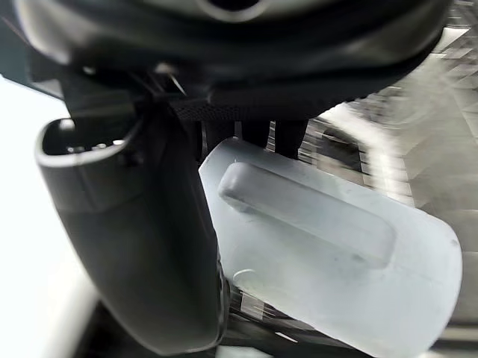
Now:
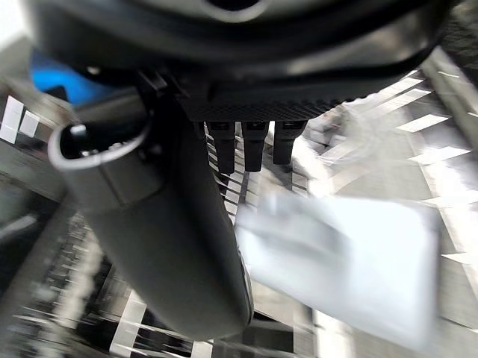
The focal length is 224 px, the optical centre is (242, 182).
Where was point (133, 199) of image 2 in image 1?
on the gripper
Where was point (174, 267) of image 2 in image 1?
on the gripper
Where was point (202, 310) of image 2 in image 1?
on the gripper
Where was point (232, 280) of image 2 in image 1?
on the gripper
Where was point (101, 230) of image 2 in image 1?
on the gripper
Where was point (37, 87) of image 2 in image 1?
moved
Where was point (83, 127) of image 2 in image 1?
on the gripper
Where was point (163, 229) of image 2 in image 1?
on the gripper
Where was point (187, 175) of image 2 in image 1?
on the gripper
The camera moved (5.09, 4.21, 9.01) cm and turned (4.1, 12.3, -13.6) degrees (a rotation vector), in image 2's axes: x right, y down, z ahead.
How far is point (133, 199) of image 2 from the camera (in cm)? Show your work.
Match in image 1: it moves with the camera, so can't triangulate
Depth by eye: about 5.1 cm
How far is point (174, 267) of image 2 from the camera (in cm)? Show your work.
Match in image 1: it moves with the camera, so can't triangulate
Depth by eye: about 6.3 cm
